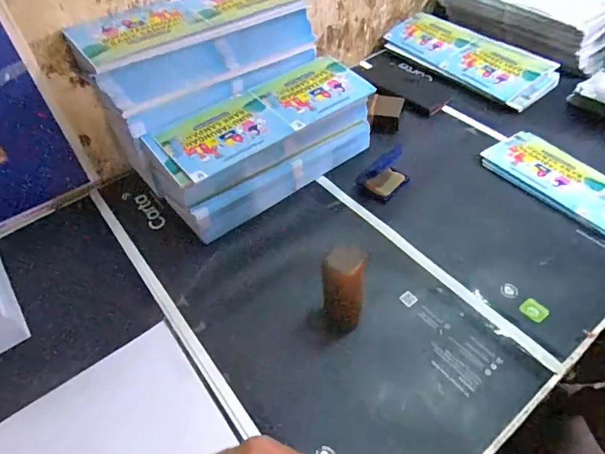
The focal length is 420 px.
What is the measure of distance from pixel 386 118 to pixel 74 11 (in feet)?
1.607

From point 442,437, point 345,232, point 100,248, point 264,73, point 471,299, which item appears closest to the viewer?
point 442,437

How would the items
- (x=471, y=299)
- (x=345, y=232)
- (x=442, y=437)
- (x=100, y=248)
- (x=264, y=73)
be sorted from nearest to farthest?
(x=442, y=437)
(x=471, y=299)
(x=345, y=232)
(x=264, y=73)
(x=100, y=248)

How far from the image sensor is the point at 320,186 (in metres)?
0.653

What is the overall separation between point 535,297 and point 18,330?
61.6cm

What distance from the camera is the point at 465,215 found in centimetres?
60.0

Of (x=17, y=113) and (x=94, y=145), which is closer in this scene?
(x=17, y=113)

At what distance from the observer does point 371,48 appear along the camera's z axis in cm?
93.9

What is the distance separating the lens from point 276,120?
58.5cm

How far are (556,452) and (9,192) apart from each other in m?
1.308

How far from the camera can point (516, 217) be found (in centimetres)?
58.8

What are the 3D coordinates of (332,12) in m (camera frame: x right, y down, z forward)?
(0.058, -0.420, 0.821)

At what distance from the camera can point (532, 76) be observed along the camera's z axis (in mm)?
764

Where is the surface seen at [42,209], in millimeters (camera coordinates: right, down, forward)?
(-416, -28, 669)

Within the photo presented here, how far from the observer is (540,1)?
2.724 feet

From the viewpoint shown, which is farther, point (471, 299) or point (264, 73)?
point (264, 73)

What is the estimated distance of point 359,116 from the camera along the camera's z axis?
659 mm

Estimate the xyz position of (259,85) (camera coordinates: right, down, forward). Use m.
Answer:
(-0.067, -0.218, 0.646)

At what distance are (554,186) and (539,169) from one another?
3.9cm

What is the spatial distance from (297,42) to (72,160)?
41.2 cm

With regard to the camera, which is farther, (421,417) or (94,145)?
(94,145)

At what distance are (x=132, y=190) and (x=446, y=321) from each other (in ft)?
1.666

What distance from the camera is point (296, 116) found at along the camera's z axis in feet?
1.952
